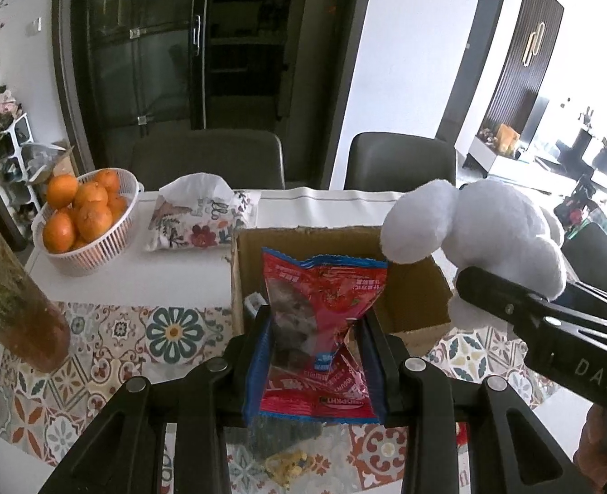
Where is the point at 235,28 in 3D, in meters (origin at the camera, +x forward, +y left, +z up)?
(2.164, 0.730, 2.243)

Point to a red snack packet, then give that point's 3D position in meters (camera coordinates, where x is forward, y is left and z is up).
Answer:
(318,333), at (0.100, -0.005, -0.032)

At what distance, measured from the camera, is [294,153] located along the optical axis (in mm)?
1680

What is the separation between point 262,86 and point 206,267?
284.1cm

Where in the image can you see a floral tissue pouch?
(200, 220)

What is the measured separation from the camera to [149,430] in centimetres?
5.4

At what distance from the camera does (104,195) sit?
1.331ft

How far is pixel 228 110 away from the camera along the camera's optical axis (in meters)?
2.489

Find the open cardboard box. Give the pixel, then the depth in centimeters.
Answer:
[413, 297], 35.3 centimeters

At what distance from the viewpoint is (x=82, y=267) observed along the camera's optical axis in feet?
1.243

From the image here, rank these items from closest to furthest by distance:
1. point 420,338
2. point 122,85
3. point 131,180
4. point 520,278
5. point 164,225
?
1. point 520,278
2. point 420,338
3. point 164,225
4. point 131,180
5. point 122,85

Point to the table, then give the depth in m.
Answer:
(173, 274), 0.432 m

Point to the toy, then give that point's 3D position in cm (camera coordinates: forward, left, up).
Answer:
(495,233), at (11.4, -9.4, 0.6)

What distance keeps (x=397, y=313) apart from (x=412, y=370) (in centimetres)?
34.7

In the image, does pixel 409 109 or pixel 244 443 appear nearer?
pixel 244 443

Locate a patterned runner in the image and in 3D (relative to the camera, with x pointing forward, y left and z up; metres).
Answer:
(105, 342), at (0.329, 0.303, -0.146)

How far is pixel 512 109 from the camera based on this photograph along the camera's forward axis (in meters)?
1.990

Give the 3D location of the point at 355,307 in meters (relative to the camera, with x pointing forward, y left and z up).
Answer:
(0.101, -0.019, -0.023)

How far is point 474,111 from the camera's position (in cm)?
222.6

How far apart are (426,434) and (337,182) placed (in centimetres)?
162.9

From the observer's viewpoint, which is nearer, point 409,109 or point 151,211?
point 151,211

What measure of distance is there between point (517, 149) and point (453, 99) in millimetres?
980

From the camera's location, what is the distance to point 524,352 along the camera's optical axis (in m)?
0.383
